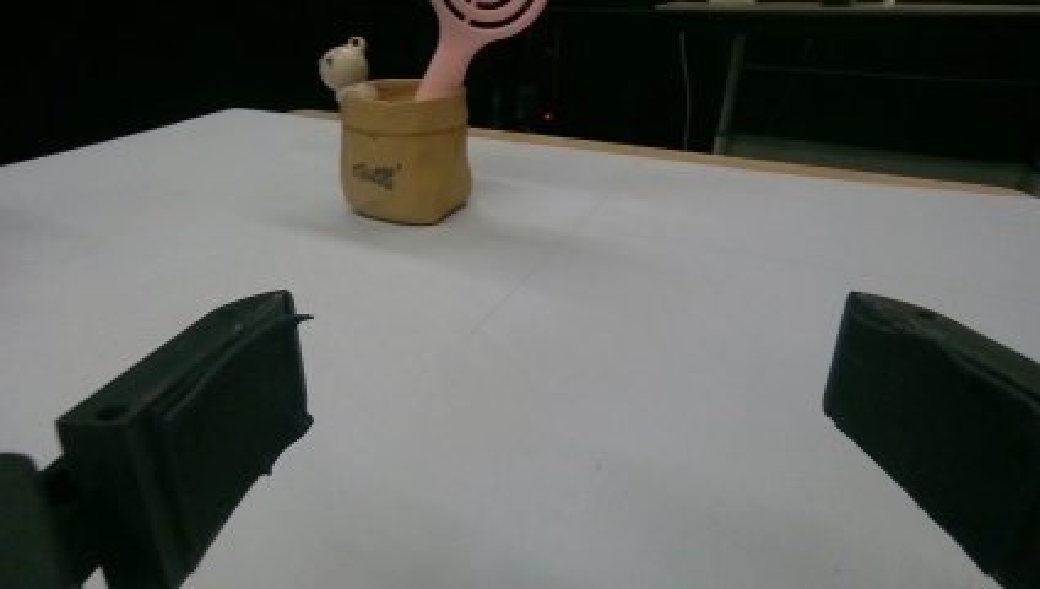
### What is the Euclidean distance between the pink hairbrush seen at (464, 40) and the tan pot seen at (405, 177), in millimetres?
Approx. 86 mm

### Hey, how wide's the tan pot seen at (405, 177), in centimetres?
Approx. 7.7 cm

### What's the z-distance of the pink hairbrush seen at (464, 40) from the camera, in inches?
Approx. 12.1 in

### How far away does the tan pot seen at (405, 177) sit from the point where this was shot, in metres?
Approx. 0.316 m

